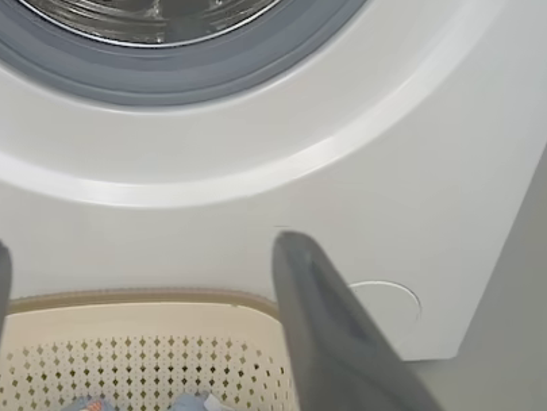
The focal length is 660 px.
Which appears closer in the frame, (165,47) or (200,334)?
(165,47)

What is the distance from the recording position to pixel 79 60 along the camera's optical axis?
1.442ft

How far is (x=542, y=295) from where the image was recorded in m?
0.813

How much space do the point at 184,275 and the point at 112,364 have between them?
0.340 ft

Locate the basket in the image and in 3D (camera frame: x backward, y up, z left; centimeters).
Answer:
(134, 341), at (-57.9, -11.6, 11.9)

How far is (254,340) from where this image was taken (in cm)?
57.8

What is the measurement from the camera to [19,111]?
0.457 meters

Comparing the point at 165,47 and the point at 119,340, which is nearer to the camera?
the point at 165,47

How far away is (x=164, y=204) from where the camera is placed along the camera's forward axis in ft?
1.703

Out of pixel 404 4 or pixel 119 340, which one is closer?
pixel 404 4

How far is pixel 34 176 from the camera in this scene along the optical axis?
0.486m

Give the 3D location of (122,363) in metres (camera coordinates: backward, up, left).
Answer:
(-0.586, -0.136, 0.131)

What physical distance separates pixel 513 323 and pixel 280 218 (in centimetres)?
35.1

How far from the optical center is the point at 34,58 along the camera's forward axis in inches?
16.86

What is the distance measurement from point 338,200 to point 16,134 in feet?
0.824

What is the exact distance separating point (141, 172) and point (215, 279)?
118mm

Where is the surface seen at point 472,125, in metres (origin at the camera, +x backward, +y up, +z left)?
(-0.519, 0.059, -0.142)

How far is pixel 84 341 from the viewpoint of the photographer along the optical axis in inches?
22.36
